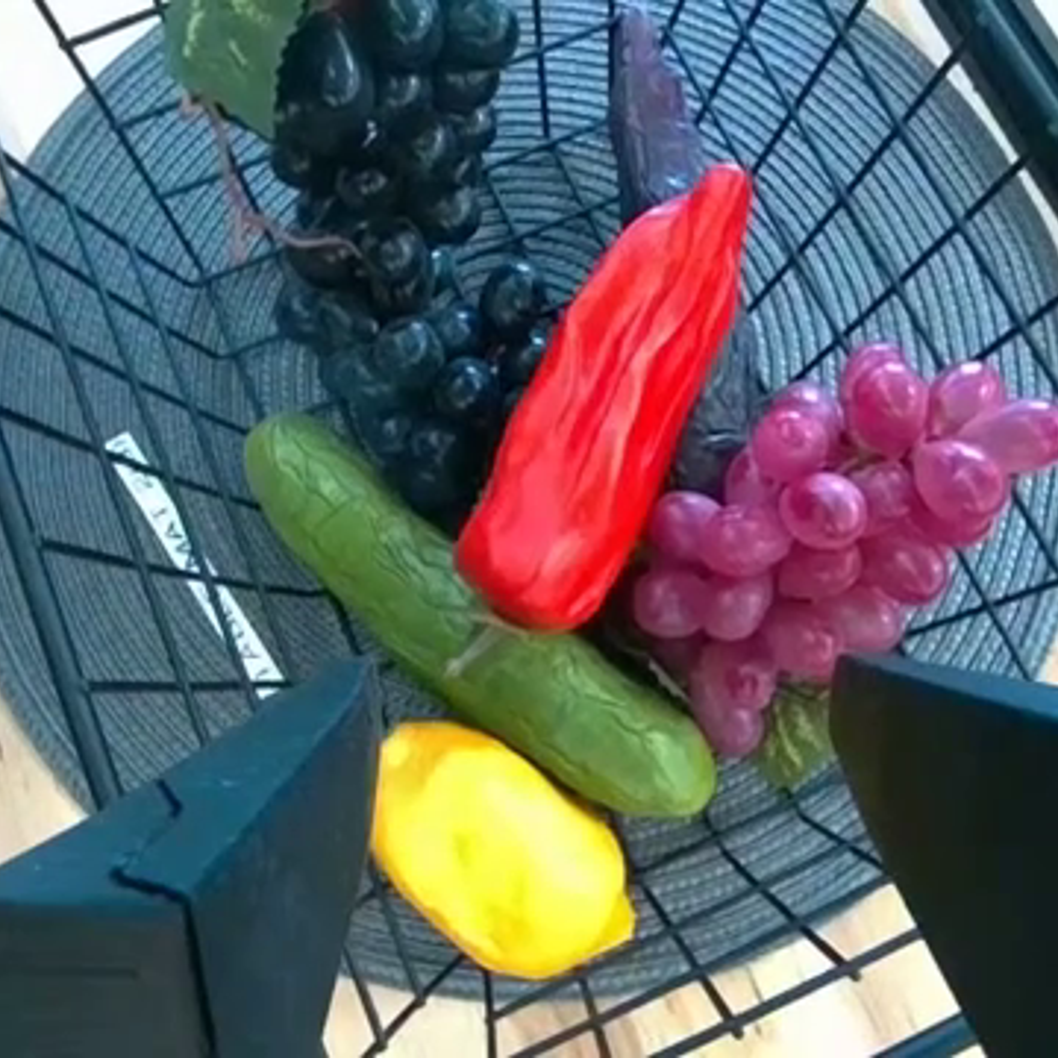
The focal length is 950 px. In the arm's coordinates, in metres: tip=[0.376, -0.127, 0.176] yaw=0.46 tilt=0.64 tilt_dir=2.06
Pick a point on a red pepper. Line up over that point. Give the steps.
Red pepper: at (580, 468)
Spot straight below the gripper: (572, 752)
Error right in the picture ≈ 0.001 m
Error up in the picture ≈ 0.065 m
Picture right, in the arm's axes = (cos(yaw), sin(yaw)) = (cos(0.46), sin(0.46)) = (0.896, 0.444)
Picture up, in the arm's axes = (-sin(yaw), cos(yaw)) = (-0.444, 0.896)
Move = error right × picture right + error up × picture up = 0.001 × (0.896, 0.444) + 0.065 × (-0.444, 0.896) = (-0.028, 0.059) m
Target = tip + move = (0.376, -0.127) + (-0.028, 0.059) = (0.348, -0.068) m
Distance to move = √((-0.028)² + 0.059²) = 0.065 m
Lined up before moving (within 0.02 m)? 0.065 ≥ 0.02, so no
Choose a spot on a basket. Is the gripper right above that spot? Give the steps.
Basket: at (83, 233)
Spot straight below the gripper: (572, 752)
Error right in the picture ≈ -0.159 m
Error up in the picture ≈ 0.167 m
Picture right, in the arm's axes = (cos(yaw), sin(yaw)) = (cos(0.46), sin(0.46)) = (0.896, 0.444)
Picture up, in the arm's axes = (-sin(yaw), cos(yaw)) = (-0.444, 0.896)
Move = error right × picture right + error up × picture up = -0.159 × (0.896, 0.444) + 0.167 × (-0.444, 0.896) = (-0.217, 0.079) m
Target = tip + move = (0.376, -0.127) + (-0.217, 0.079) = (0.159, -0.048) m
Distance to move = √((-0.217)² + 0.079²) = 0.231 m
Lined up (within 0.02 m)? 0.231 ≥ 0.02, so no
